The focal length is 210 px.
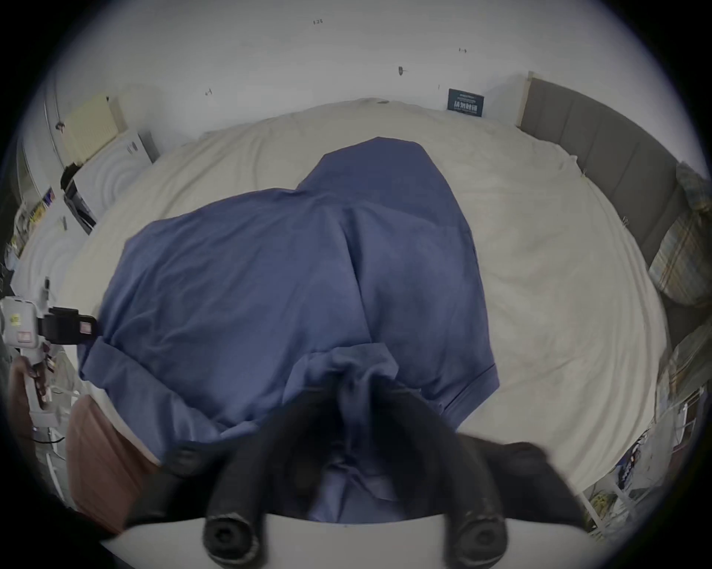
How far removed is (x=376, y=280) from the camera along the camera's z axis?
0.552ft

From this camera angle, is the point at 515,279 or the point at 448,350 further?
the point at 515,279

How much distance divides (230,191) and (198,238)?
0.132 meters

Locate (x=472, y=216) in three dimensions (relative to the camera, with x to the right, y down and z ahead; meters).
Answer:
(0.149, -0.087, 0.233)

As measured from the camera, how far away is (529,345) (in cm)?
14.7

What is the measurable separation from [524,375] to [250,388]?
0.733ft

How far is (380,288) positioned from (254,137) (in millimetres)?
642

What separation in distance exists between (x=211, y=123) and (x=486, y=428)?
1517 millimetres

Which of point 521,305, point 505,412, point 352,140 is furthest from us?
point 352,140

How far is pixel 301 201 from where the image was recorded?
22.4cm

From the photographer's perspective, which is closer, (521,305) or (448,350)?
(448,350)

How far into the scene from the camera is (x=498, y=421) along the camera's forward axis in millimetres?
118

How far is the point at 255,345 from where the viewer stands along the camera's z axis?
0.475ft

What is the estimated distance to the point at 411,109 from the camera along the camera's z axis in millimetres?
586

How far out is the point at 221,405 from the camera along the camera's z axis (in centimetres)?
12.2

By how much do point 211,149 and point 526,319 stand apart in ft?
2.978

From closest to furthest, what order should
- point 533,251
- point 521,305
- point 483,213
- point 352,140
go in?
point 521,305, point 533,251, point 483,213, point 352,140

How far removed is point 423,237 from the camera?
0.188 meters

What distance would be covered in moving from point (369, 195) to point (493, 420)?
25.1cm

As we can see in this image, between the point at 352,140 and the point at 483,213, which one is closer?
the point at 483,213

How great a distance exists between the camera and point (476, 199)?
0.822ft

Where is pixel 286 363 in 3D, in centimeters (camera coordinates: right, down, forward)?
(-5.0, 5.7, 13.9)

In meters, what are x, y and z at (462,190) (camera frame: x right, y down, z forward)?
(0.155, -0.136, 0.261)
